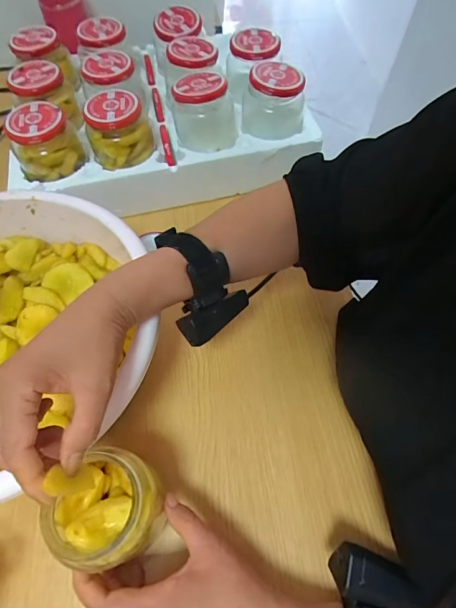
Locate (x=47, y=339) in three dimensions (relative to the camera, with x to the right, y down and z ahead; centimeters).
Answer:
(-12.0, 2.4, 24.7)

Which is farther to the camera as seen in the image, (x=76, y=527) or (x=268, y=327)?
(x=268, y=327)

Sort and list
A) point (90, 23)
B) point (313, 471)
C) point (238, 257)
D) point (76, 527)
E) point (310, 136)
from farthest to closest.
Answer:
1. point (90, 23)
2. point (310, 136)
3. point (313, 471)
4. point (238, 257)
5. point (76, 527)

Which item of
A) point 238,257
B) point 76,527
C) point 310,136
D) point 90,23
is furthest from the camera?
point 90,23

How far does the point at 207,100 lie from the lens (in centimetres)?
45.8

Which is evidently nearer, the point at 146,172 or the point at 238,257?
the point at 238,257

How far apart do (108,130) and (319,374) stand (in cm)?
38.8

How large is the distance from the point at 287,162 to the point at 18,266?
37.0 centimetres

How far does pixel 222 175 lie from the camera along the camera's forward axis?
51.6 cm

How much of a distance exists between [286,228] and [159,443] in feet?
0.828

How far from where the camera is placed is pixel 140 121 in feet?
1.557

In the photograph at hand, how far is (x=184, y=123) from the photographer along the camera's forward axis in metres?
0.484

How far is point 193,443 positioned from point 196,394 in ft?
0.169

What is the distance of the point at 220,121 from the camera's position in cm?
49.2

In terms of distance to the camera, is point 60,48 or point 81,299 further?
point 60,48

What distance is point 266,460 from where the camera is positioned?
14.92 inches

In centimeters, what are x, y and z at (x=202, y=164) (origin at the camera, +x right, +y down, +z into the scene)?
(-3.3, -18.5, 49.2)

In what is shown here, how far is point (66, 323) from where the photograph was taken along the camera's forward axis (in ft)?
0.847

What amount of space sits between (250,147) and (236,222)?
0.731 ft

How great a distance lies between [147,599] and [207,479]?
112 mm

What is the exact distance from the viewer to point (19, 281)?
0.414 metres

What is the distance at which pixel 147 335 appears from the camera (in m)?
0.311

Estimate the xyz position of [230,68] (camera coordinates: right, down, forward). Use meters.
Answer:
(0.003, -0.364, 0.575)
